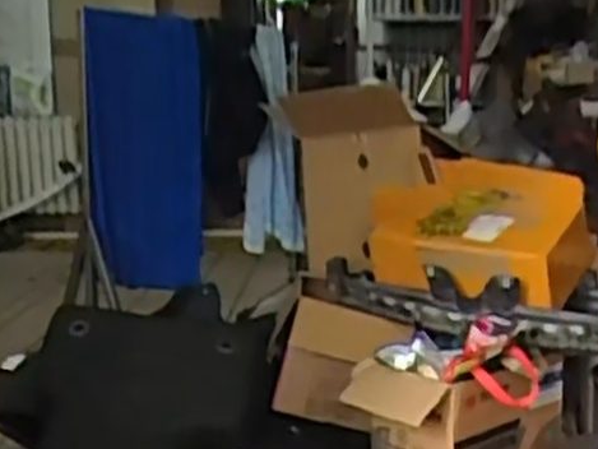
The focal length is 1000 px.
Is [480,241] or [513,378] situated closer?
[513,378]

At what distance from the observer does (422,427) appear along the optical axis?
6.532ft

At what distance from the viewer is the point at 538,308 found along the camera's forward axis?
87.13 inches

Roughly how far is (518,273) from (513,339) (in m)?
0.19

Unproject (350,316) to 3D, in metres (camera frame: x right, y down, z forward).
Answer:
(0.123, 0.222, 2.382)

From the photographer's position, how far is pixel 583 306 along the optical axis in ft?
7.30

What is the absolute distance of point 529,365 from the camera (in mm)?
2090

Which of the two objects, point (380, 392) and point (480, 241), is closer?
point (380, 392)

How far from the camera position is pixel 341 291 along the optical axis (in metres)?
2.50

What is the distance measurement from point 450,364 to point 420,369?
3.53 inches

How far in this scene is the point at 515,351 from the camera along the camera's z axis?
81.28 inches

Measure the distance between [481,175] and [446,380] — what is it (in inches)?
22.99

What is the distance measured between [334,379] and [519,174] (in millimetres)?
671

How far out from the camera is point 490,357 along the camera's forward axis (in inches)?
79.88

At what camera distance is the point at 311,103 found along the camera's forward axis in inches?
106.31

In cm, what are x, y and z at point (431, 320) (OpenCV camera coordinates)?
(31.0, 22.4, 230.0)

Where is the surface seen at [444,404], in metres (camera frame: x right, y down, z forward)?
(0.296, 0.367, 1.995)

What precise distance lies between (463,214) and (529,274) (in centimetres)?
26.7

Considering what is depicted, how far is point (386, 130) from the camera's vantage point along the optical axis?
2817 mm

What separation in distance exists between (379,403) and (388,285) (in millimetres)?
433
